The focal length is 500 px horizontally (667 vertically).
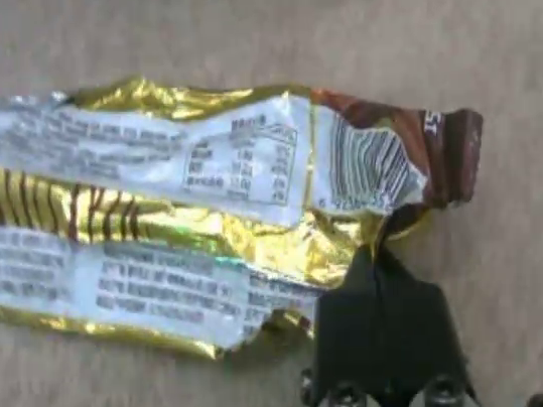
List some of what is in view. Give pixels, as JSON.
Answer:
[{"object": "long gold-and-white foil snack wrapper", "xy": [155, 214]}]

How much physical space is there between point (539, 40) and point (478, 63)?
0.081 feet

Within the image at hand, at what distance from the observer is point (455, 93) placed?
0.16 m

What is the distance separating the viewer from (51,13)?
0.20 m

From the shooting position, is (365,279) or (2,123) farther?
(2,123)

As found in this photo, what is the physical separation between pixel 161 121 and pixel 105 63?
3.5 cm

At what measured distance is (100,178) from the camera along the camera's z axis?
0.521 ft

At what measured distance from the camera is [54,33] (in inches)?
7.70

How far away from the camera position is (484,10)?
6.92 inches

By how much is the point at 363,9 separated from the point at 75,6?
4.32 inches

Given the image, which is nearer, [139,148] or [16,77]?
[139,148]

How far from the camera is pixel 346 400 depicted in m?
0.09

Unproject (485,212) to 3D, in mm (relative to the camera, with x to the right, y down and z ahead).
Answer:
(64, 2, 142)

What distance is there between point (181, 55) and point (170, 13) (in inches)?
0.73

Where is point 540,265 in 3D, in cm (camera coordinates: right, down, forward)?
(7.7, 1.3, 13.3)

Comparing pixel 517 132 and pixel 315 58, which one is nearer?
pixel 517 132

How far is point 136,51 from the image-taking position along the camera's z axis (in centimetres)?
18.6

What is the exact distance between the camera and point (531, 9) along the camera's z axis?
6.82 inches
